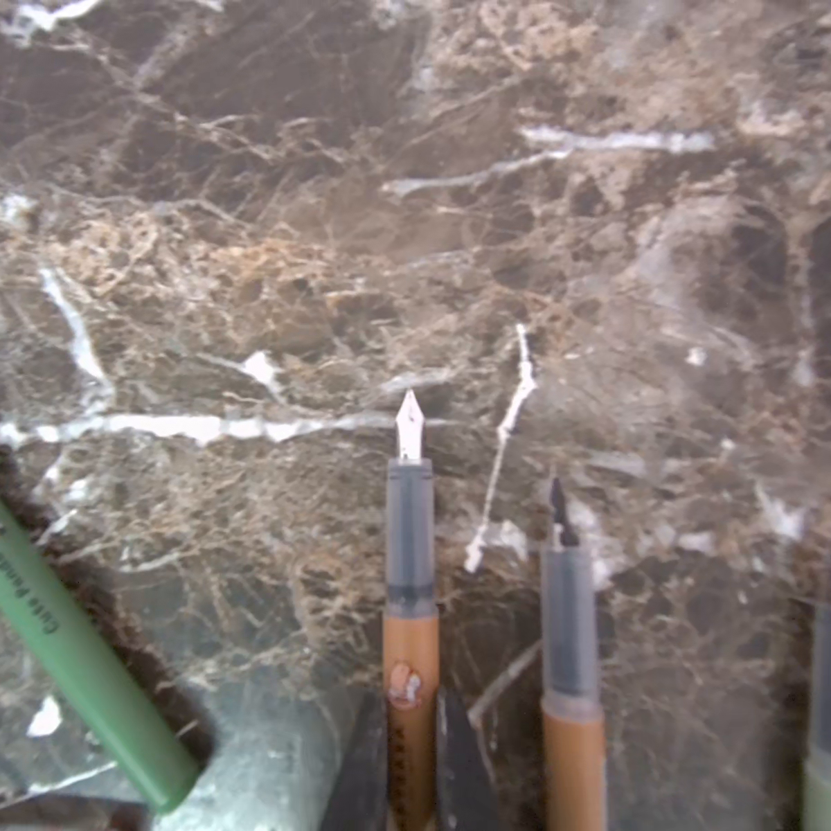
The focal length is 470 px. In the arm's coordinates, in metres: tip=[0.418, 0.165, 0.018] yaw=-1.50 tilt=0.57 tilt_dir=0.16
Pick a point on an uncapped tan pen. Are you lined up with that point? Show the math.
Uncapped tan pen: pixel (410, 575)
Where the gripper would land: (428, 686)
Error right in the picture ≈ -0.004 m
Error up in the picture ≈ 0.021 m
Picture right, in the arm's axes = (cos(yaw), sin(yaw)) = (cos(-1.50), sin(-1.50)) = (0.071, -0.997)
Picture up, in the arm's axes = (-sin(yaw), cos(yaw)) = (0.997, 0.071)
Move = error right × picture right + error up × picture up = -0.004 × (0.071, -0.997) + 0.021 × (0.997, 0.071) = (0.021, 0.005) m
Goal = tip + move = (0.418, 0.165) + (0.021, 0.005) = (0.439, 0.170) m
Distance to move = √(0.021² + 0.005²) = 0.022 m
Lined up (within 0.02 m)? 0.022 ≥ 0.02, so no
